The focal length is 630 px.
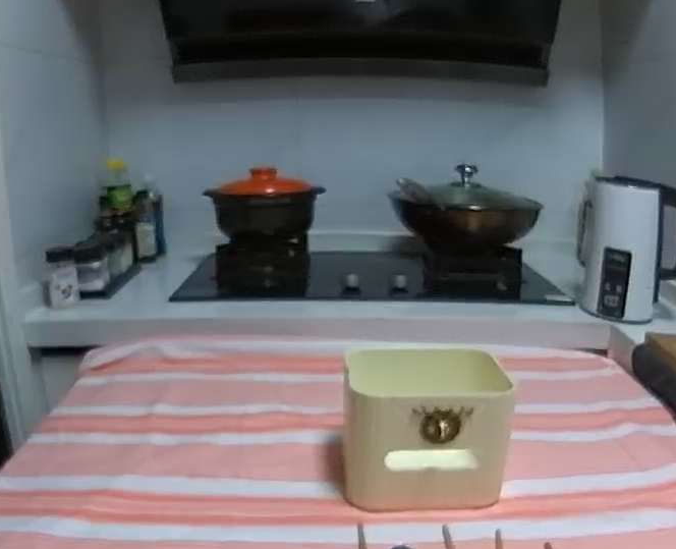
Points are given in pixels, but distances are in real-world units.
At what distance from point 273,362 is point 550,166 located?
971mm

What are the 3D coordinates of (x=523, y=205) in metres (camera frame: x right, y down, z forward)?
(0.365, -0.144, 1.202)

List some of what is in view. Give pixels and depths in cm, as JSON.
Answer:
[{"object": "orange-lidded pot", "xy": [264, 201], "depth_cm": 121.6}, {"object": "cream utensil holder", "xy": [429, 427], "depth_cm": 56.4}, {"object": "striped tablecloth", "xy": [152, 476], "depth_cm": 62.9}, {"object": "wok", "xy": [466, 210], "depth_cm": 115.5}]

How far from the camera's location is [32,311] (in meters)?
1.049

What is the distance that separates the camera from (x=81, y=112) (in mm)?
1328

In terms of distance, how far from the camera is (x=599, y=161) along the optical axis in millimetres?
1540

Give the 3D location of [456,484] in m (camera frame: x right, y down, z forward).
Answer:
(0.119, 0.198, 0.580)

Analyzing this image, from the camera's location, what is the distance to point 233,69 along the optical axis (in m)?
1.483

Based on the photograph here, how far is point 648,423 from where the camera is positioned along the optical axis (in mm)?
760

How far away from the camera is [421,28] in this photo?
51.91 inches

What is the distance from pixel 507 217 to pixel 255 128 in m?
0.667

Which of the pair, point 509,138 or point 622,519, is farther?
point 509,138

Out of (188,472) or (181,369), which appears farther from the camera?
(181,369)

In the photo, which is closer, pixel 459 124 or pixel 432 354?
pixel 432 354

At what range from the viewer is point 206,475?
638 millimetres

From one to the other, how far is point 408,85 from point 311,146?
11.30 inches

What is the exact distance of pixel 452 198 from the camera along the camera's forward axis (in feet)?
4.094

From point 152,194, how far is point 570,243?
1.067 meters
